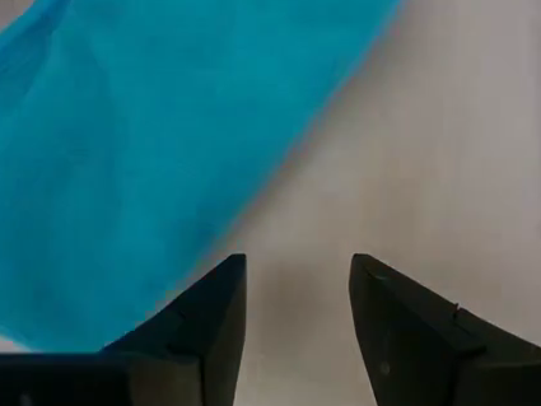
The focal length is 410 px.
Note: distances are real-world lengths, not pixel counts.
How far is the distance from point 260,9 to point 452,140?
71 mm

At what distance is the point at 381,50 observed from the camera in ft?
0.437

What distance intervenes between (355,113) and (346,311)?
6.2 centimetres

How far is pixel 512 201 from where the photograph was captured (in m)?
0.124

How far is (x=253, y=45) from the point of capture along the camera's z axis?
12.6 cm

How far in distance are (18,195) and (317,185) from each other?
0.092m

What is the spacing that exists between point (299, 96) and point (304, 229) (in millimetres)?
41

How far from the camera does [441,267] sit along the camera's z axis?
125 millimetres

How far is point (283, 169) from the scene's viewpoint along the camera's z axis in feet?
0.437

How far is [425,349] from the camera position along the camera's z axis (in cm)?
6.8

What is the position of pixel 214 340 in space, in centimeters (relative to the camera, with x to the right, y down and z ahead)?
(-0.9, 2.1, 6.3)

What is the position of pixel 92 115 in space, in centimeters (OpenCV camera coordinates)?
(-5.6, -2.7, 12.7)

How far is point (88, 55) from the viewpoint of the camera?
0.423 feet

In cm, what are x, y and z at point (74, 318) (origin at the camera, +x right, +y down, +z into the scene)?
(-5.9, 3.5, 12.2)

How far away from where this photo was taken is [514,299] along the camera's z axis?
0.121 m

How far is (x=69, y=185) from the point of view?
0.125 meters

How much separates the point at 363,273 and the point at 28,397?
0.074 m

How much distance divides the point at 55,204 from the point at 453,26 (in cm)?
13.6
